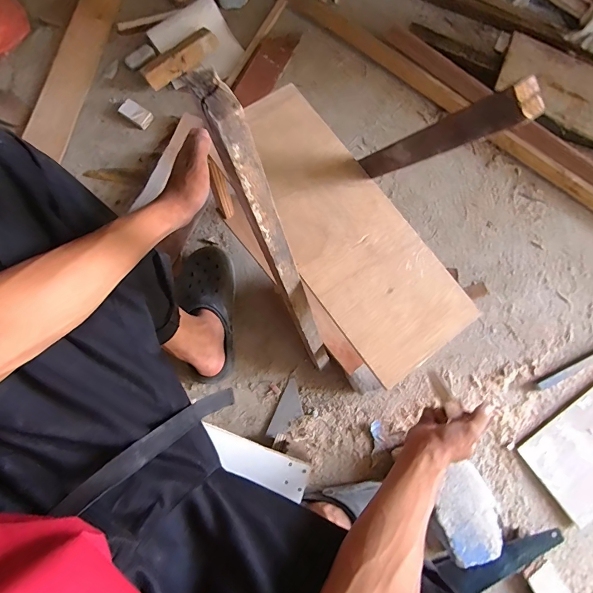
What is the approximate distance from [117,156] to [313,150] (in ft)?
1.895

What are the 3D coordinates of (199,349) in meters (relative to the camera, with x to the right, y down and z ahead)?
(-0.169, 0.093, 0.639)

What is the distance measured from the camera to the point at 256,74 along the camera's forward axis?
87.6 cm

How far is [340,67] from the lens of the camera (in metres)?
0.928

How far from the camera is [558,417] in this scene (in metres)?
0.743

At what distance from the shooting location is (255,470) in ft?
1.733

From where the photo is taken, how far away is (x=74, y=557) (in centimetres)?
25.0

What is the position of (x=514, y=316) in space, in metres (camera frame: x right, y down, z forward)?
(0.467, 0.044, 0.790)

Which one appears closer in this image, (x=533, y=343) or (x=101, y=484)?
(x=101, y=484)

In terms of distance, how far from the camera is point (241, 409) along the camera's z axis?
748mm

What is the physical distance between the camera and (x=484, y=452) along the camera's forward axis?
2.433ft

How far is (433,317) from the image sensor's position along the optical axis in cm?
44.8

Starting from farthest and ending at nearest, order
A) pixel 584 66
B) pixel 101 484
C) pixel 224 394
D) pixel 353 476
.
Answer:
pixel 584 66, pixel 353 476, pixel 224 394, pixel 101 484

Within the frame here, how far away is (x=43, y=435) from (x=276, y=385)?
0.444m

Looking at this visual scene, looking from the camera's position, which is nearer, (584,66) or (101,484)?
(101,484)

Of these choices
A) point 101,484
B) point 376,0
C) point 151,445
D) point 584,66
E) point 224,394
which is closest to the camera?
point 101,484

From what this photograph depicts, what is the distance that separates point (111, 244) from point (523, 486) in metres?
0.846

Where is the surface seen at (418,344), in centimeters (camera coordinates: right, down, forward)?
(14.6, 5.7, 44.0)

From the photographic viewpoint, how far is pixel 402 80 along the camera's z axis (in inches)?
36.33

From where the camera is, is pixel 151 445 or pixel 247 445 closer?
pixel 151 445

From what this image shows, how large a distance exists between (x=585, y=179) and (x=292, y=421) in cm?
83.3

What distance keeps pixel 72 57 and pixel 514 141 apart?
107.9 cm

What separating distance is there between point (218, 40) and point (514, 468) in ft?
3.772
